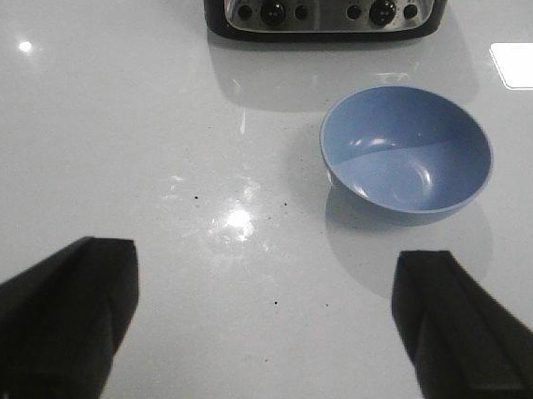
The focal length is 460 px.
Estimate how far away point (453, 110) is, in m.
0.395
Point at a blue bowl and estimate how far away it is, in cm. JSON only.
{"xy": [407, 154], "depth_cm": 42.3}
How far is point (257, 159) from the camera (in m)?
0.430
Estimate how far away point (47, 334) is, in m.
0.077
